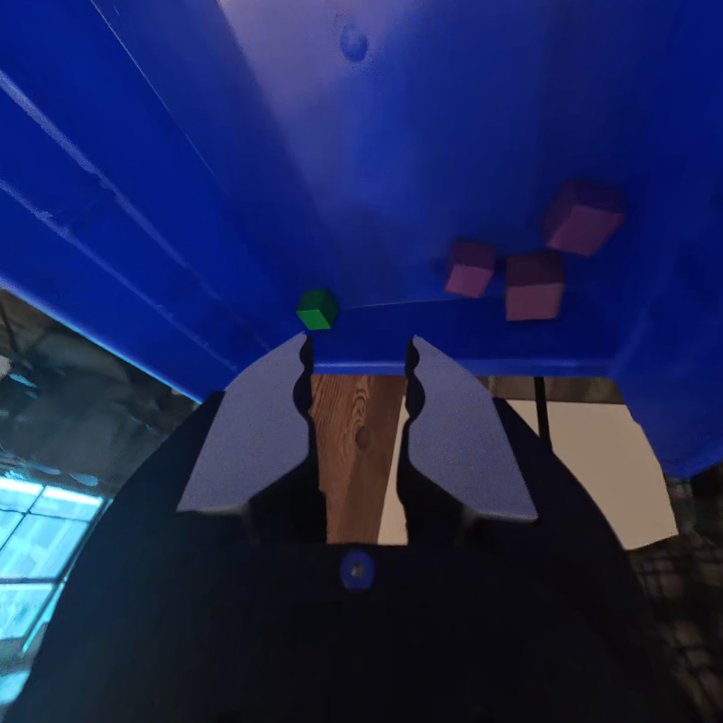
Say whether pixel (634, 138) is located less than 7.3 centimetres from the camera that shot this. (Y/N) N
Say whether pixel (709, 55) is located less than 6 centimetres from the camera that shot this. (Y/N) N
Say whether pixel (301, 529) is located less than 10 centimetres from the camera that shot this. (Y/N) N
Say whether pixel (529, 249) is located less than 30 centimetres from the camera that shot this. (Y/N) Y
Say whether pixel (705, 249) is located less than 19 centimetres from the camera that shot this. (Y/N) Y
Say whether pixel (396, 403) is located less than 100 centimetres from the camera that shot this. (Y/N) Y
